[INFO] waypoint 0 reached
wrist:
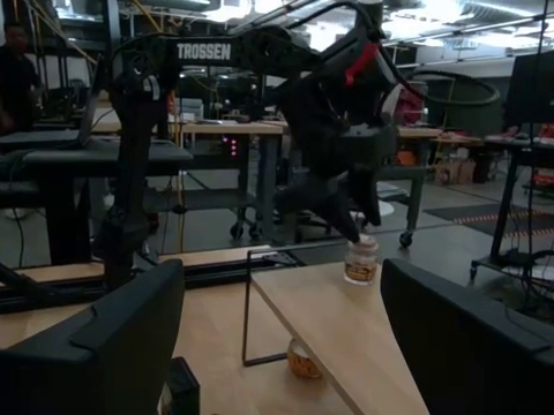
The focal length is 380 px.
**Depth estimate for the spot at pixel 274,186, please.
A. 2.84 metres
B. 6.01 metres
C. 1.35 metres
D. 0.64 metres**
A. 2.84 metres

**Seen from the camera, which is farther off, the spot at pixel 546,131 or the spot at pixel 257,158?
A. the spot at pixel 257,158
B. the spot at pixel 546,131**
A. the spot at pixel 257,158

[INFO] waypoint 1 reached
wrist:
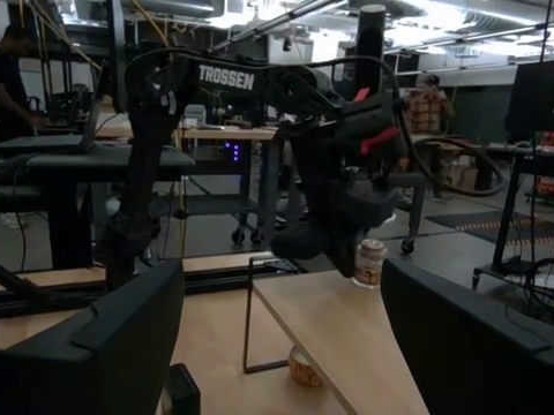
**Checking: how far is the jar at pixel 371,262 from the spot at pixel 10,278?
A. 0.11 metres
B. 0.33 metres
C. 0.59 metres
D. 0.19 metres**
C. 0.59 metres

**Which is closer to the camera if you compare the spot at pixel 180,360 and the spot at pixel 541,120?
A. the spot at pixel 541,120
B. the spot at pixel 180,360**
B. the spot at pixel 180,360

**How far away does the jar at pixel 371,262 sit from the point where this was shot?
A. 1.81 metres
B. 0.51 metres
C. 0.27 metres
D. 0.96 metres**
B. 0.51 metres

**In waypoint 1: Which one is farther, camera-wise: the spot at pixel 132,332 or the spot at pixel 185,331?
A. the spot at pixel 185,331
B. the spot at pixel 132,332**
A. the spot at pixel 185,331

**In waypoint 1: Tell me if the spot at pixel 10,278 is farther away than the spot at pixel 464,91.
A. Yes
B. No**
B. No

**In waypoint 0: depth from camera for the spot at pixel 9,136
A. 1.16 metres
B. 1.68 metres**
A. 1.16 metres

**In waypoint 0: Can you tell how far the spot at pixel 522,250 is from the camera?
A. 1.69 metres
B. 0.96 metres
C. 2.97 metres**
C. 2.97 metres

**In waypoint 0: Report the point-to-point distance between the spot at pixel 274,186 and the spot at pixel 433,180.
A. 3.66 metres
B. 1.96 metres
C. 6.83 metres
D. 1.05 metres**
A. 3.66 metres

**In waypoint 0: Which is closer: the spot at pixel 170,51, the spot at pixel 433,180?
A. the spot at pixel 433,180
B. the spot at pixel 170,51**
B. the spot at pixel 170,51

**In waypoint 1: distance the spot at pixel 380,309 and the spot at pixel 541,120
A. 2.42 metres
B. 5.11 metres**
A. 2.42 metres

